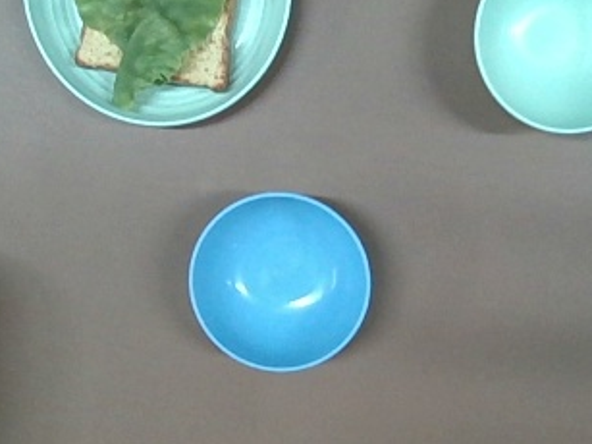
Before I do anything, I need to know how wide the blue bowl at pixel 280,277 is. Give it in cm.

Best guess: 13.5 cm.

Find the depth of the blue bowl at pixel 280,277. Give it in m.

The blue bowl at pixel 280,277 sits about 0.590 m away.

